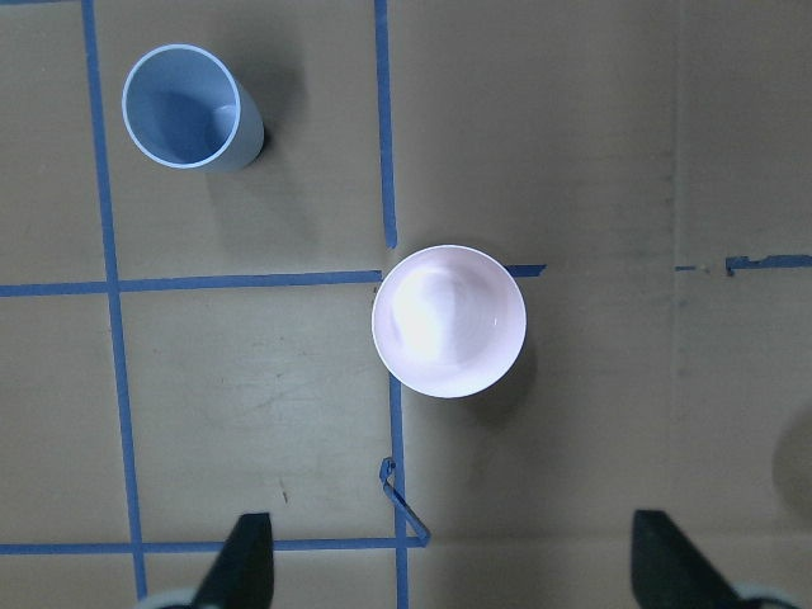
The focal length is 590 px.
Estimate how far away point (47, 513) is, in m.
0.529
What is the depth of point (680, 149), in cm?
47.7
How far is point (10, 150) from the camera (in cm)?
49.2
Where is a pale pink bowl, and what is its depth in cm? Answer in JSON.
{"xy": [448, 322], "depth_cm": 49.6}
